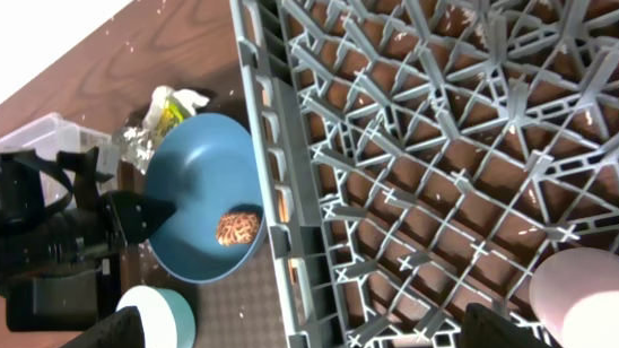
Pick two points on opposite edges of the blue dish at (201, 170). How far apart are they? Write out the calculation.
Real size ~ 20.4 cm
Opposite edges: (191, 117), (214, 281)
Apparent size = sqrt((214 - 191)**2 + (281 - 117)**2) = 166 px
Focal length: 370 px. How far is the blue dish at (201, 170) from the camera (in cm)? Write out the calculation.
Distance from the camera = focal length * real size / apparent size = 370 * 20.4 / 166 = 45.5 cm
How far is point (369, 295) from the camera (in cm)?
38.1
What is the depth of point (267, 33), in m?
0.409
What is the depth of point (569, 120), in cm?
29.8
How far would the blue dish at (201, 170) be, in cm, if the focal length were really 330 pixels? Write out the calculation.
Distance from the camera = focal length * real size / apparent size = 330 * 20.4 / 166 = 40.6 cm
